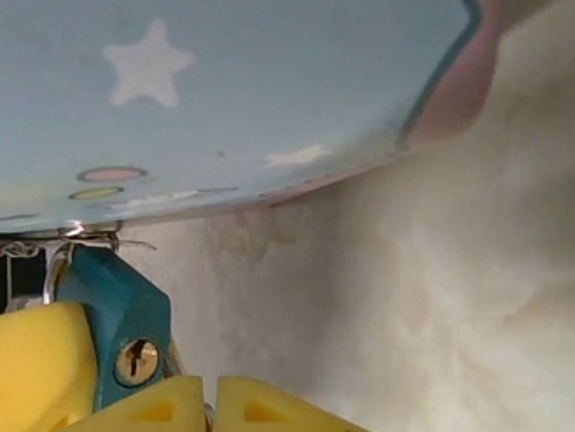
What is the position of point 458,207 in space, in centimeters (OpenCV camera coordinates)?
(3.1, -0.2, 13.0)

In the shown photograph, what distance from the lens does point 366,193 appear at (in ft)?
0.519

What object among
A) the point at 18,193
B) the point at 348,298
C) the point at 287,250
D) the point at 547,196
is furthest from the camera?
the point at 287,250

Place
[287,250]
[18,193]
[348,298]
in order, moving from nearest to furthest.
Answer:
[18,193] → [348,298] → [287,250]

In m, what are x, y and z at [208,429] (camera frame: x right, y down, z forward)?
(-0.009, 0.024, 0.078)

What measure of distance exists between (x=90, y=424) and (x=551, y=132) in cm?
7.8

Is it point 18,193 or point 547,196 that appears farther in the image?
point 547,196

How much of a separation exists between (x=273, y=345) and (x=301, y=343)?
0.021 metres

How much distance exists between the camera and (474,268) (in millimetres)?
129

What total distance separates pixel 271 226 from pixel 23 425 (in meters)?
0.109

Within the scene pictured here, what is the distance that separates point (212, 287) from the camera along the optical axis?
27.1 centimetres

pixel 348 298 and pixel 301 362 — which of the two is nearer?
pixel 348 298

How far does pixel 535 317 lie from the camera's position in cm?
11.7

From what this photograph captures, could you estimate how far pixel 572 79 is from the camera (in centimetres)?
10.3

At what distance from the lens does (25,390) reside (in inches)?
4.51

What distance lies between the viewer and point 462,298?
13.3 cm

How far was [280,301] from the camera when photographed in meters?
0.211

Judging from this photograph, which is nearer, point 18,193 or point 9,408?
point 18,193

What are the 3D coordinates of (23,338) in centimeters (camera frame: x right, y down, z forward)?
(-4.6, 2.1, 11.8)

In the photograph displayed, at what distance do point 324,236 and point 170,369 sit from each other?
6.7 cm

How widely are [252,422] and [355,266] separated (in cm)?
9.1

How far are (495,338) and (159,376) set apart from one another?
5.9 centimetres

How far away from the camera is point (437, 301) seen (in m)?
0.141
